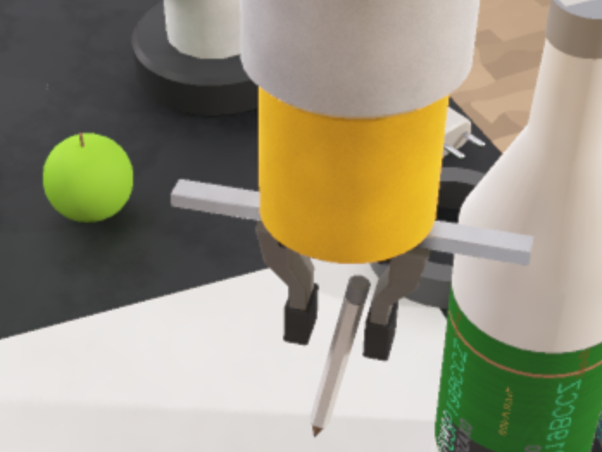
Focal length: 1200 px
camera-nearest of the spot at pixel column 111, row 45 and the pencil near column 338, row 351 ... The pencil near column 338, row 351
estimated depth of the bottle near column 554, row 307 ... 49.7 cm
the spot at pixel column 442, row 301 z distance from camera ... 73.2 cm
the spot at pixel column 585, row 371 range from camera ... 53.1 cm
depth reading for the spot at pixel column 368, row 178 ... 37.5 cm
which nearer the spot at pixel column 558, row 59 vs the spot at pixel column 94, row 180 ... The spot at pixel column 558, row 59
